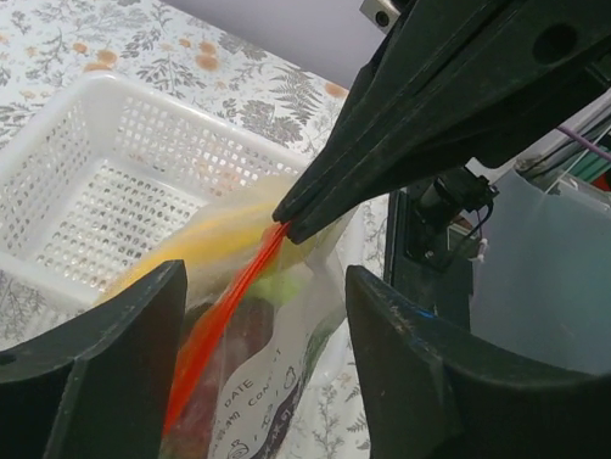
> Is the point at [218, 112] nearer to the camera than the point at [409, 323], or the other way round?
point at [409, 323]
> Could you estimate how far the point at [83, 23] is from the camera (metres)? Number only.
0.696
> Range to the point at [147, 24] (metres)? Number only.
0.758
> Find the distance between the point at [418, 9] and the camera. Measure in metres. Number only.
0.119
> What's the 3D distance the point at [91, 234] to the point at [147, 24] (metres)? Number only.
0.427
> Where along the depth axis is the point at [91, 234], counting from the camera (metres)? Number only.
0.506
